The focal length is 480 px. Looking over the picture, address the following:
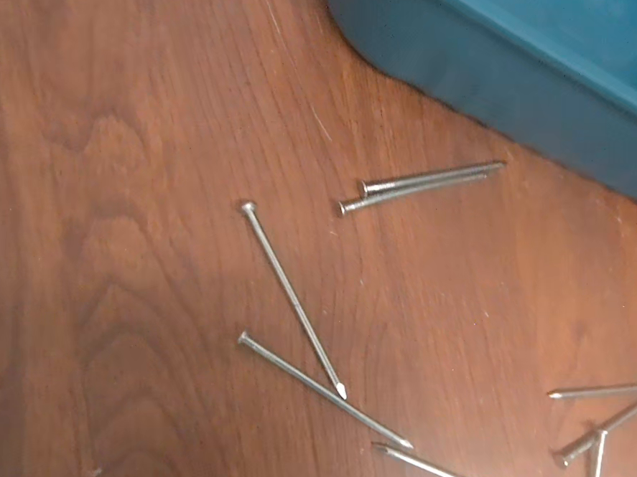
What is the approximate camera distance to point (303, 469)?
0.171m

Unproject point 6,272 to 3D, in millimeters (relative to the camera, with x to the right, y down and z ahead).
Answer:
(-91, 12, 175)

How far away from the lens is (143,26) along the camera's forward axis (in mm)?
205

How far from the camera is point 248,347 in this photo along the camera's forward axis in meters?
0.179

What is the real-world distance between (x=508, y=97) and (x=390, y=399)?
0.403 feet

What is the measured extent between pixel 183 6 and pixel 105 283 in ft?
0.334

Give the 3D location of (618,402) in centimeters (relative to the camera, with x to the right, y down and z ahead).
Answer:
(14.2, 7.3, 19.7)

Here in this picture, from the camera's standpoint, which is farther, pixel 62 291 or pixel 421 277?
pixel 421 277

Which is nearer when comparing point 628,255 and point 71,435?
point 71,435

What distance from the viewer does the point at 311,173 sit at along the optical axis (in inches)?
7.90

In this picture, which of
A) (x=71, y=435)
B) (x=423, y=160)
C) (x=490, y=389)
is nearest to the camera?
(x=71, y=435)

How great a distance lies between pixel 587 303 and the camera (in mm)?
207

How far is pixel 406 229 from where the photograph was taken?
202 millimetres

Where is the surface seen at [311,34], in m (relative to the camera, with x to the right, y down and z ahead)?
(0.000, -0.077, 0.217)

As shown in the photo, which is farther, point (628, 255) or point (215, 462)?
point (628, 255)

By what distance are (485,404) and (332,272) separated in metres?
0.082

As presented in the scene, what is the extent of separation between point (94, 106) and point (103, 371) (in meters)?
0.084

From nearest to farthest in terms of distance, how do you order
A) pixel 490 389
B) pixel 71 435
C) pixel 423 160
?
pixel 71 435, pixel 490 389, pixel 423 160

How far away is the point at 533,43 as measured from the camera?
157mm

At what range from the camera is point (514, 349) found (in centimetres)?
19.6

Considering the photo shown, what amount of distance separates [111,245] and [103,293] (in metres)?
0.015

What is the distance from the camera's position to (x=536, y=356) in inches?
7.73

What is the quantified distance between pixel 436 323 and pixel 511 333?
36 millimetres
